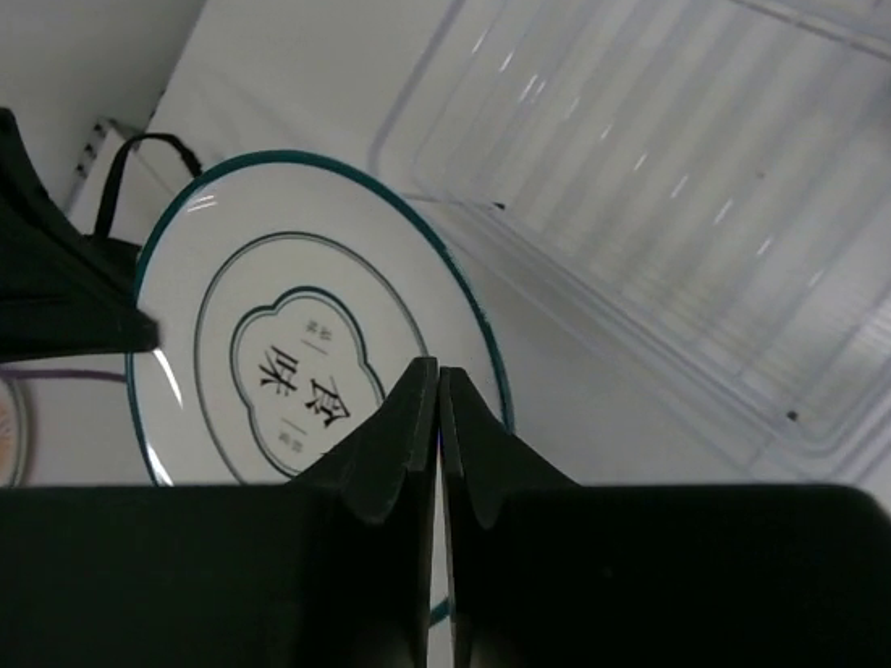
Is the dish rack seen at (650, 114) farther from the camera or closer to it than the plate seen at (295, 283)?
Answer:
farther
Looking at the picture, are the fingertips to the right or to the left of the plate seen at (295, 283)?
Answer:
right
Determine if the dish rack seen at (650, 114) sits right or left of the plate seen at (295, 283) in the picture.
Answer:
right
in the photo, does the dish rack seen at (650, 114) have to go down or up to get to the plate seen at (295, 283)?
Answer:
down
